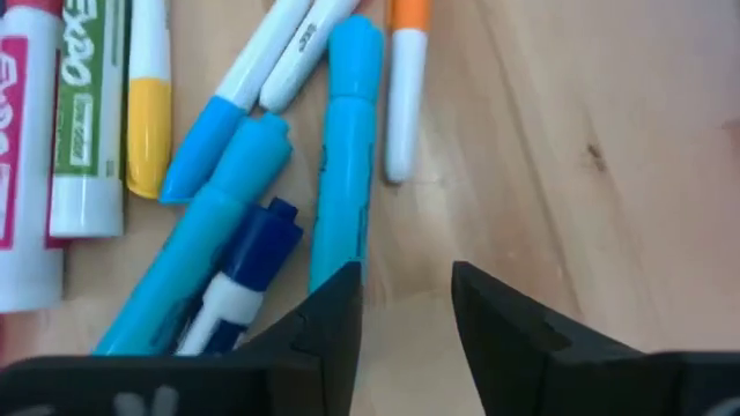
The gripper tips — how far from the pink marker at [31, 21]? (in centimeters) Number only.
13.9
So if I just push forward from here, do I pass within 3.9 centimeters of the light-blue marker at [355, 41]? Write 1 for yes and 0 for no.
0
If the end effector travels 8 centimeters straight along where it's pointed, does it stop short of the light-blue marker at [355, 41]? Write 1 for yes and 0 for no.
0
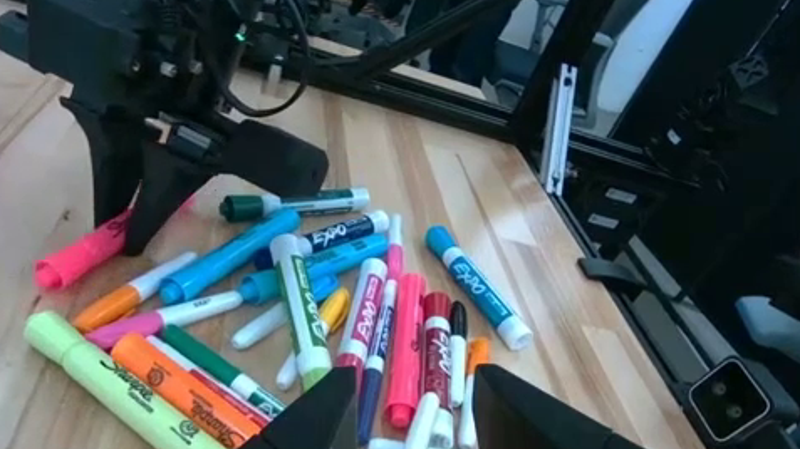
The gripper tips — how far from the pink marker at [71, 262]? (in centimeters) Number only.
23.7
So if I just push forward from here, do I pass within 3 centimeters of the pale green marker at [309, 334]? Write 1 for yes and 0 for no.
0
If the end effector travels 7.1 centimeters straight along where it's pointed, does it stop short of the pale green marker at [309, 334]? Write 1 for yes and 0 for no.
1
